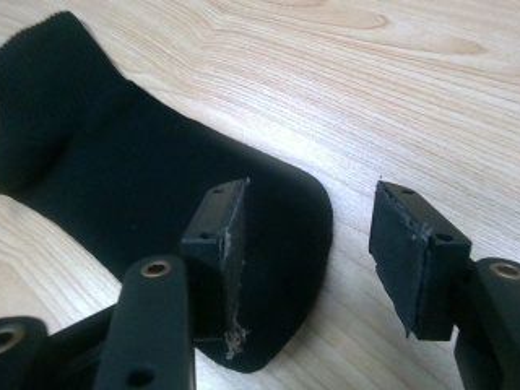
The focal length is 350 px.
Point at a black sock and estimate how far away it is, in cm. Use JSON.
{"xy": [98, 158], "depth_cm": 18.4}
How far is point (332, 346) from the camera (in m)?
0.125
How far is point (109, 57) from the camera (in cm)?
22.2
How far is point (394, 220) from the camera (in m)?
0.088
